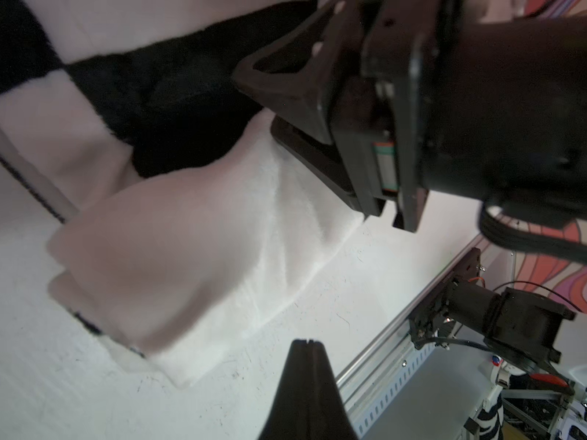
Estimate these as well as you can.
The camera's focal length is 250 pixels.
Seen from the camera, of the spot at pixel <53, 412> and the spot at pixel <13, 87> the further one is the spot at pixel <53, 412>.
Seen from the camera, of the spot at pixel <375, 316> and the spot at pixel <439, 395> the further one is the spot at pixel <439, 395>.
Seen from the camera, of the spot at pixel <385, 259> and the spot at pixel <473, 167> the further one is the spot at pixel <385, 259>.
